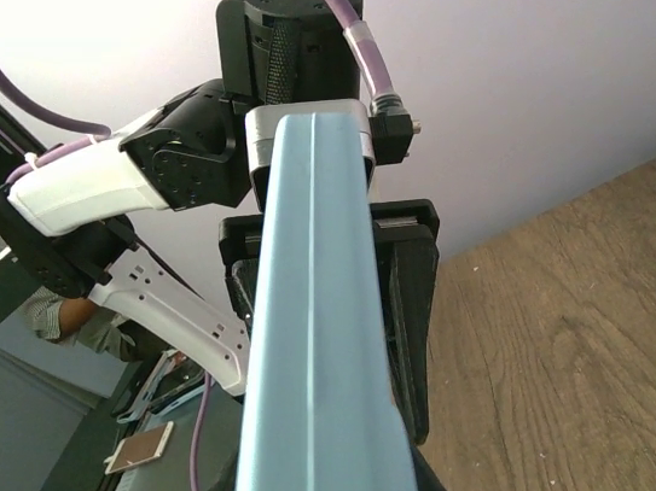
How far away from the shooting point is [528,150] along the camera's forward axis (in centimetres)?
69.7

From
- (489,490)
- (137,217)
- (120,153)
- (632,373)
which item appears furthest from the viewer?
(137,217)

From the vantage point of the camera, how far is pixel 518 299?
0.580 m

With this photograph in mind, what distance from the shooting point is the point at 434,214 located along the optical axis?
0.720 ft

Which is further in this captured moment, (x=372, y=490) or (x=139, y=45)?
(x=139, y=45)

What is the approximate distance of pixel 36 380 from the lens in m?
3.134

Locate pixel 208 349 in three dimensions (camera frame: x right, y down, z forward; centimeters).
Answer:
(-12.7, 11.1, 50.0)

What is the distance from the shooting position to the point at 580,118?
666mm

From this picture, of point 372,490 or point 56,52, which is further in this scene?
point 56,52

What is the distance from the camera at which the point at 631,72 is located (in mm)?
628

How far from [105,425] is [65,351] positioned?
23.86 inches

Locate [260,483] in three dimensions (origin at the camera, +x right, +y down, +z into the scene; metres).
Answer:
(-0.009, 0.032, 0.062)

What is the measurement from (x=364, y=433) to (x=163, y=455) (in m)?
0.858

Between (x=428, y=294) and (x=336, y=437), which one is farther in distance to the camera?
(x=428, y=294)

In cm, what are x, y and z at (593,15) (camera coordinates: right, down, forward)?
(33.5, -29.1, 59.4)

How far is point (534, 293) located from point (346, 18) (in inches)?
18.52

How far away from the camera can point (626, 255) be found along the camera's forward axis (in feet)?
1.739

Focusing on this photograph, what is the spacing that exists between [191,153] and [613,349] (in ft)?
1.418

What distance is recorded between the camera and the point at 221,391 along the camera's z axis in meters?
0.827

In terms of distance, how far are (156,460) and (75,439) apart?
2.822 metres

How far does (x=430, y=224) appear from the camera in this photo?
0.713 feet

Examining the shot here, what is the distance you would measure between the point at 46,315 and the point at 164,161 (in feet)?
4.455

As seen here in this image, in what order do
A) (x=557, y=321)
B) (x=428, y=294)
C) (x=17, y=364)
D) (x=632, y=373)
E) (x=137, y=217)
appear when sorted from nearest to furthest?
(x=428, y=294) < (x=632, y=373) < (x=557, y=321) < (x=137, y=217) < (x=17, y=364)
